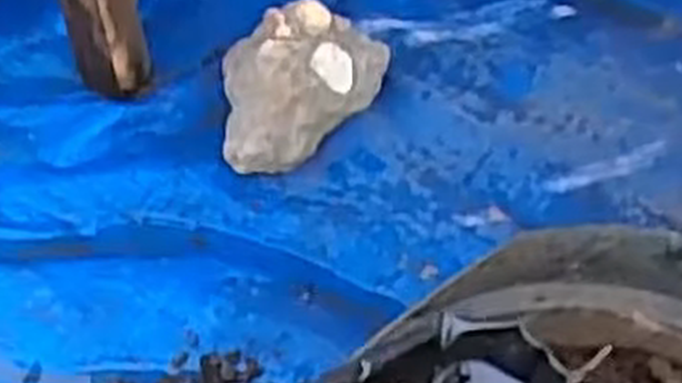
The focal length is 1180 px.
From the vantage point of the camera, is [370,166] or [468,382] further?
[370,166]

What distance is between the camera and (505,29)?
37.98 inches

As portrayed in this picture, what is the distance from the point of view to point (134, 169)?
0.84 meters

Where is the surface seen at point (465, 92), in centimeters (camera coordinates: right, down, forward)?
(9.4, -7.5, 90.2)

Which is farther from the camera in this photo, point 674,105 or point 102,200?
point 674,105

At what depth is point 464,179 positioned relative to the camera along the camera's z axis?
2.828 ft

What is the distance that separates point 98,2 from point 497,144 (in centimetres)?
30.4

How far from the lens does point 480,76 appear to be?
0.91 m

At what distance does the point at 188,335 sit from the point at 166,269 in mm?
54

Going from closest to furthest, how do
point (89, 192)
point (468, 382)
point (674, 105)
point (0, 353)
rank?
point (468, 382), point (0, 353), point (89, 192), point (674, 105)

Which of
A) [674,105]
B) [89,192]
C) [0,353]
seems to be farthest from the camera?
[674,105]

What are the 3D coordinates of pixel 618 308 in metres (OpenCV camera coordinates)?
(0.134, 0.056, 0.580)

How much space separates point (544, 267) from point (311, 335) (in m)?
0.25

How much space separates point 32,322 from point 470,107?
0.36 metres

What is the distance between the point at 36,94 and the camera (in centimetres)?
88.6

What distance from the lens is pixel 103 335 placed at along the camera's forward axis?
761 mm

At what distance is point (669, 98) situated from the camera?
0.92 metres

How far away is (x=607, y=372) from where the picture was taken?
59.5 centimetres

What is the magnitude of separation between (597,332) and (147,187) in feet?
1.18

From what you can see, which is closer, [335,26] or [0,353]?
[0,353]

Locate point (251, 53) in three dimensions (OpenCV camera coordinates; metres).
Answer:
(-0.065, -0.100, 0.851)

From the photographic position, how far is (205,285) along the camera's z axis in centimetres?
79.1

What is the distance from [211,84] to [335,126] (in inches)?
3.87
